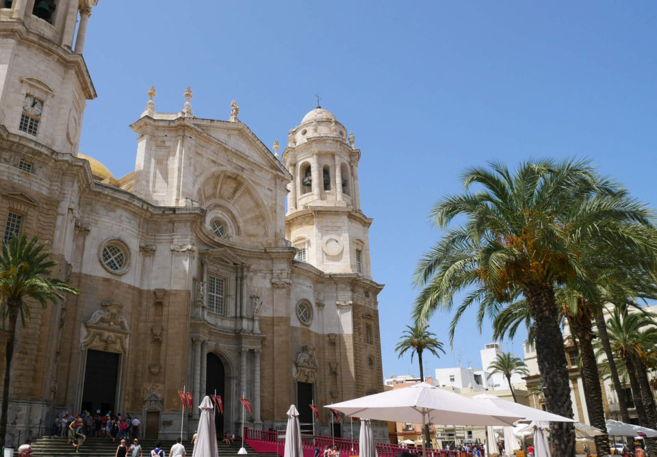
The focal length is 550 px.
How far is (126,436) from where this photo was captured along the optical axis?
24.6m

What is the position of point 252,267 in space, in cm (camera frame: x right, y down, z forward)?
(-503, 257, 3650)

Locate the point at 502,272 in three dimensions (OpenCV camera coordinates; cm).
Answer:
(515, 131, 1625)

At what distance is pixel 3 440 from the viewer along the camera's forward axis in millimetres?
17719

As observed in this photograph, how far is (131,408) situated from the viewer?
2680 centimetres

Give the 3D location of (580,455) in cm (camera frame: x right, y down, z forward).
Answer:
(1991, 1791, 4334)

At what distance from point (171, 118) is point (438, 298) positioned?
22906 mm

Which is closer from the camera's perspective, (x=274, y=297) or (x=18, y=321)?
(x=18, y=321)

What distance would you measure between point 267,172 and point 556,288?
23.3 meters

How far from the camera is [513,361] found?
61.4m

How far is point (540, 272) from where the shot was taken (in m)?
16.1

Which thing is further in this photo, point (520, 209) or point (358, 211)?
point (358, 211)

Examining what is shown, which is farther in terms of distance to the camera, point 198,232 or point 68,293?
point 198,232

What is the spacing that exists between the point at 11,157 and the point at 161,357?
11648 millimetres

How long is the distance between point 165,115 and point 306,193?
49.6ft

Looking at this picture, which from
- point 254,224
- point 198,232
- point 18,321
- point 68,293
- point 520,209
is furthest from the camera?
point 254,224

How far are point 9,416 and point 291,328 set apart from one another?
1945 cm

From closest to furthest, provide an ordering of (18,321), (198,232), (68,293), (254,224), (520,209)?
1. (520,209)
2. (18,321)
3. (68,293)
4. (198,232)
5. (254,224)

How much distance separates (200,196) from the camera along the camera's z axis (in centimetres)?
3428

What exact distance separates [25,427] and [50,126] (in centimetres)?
1343

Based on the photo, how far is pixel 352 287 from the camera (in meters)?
41.3

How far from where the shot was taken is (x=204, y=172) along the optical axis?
1347 inches

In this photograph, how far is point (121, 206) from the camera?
2859 cm
